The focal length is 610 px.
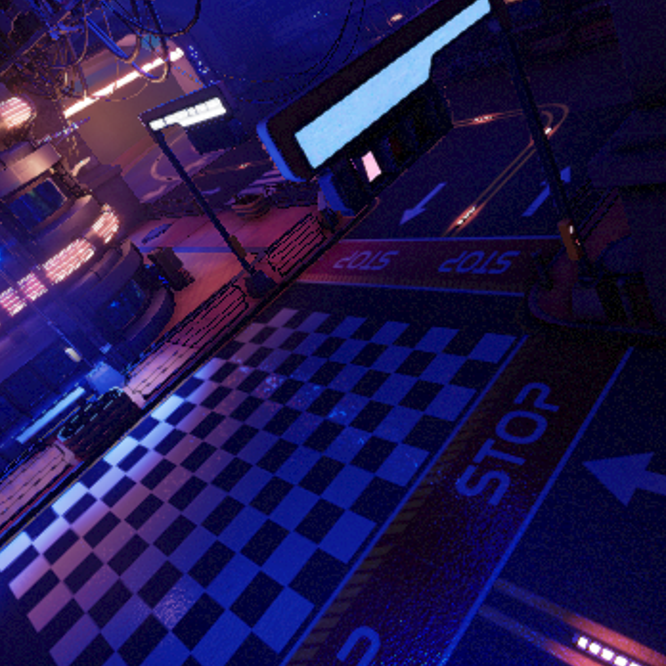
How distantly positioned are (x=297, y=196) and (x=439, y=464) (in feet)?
75.1

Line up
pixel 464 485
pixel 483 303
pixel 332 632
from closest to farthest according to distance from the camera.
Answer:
pixel 332 632
pixel 464 485
pixel 483 303

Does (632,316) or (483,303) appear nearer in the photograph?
(632,316)

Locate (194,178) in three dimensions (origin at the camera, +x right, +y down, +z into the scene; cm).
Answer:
(-1067, -1242, 5072)

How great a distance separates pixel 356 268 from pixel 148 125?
26.6 feet

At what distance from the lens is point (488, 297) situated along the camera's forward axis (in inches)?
628

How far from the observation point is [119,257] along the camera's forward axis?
25593mm

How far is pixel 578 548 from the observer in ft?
30.3

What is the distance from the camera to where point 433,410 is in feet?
44.6

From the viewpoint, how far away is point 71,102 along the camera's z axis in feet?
242

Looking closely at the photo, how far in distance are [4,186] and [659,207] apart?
20298mm

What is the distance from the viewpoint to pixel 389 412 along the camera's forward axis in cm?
1435

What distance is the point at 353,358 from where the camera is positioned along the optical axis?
55.9 feet

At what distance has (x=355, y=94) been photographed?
8332 mm

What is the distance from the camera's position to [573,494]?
1000 cm

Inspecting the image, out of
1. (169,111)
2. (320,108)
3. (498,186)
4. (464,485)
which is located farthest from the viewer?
(498,186)

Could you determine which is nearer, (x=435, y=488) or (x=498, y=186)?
(x=435, y=488)

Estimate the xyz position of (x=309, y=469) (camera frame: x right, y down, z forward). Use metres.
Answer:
(-0.43, 3.11, 14.24)

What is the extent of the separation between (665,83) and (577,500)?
6.83 meters

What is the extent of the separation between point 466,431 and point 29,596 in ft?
37.6

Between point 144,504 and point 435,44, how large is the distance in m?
13.2

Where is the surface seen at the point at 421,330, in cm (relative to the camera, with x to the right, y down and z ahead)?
(251, -10, 1639)

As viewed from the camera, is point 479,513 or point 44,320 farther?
point 44,320
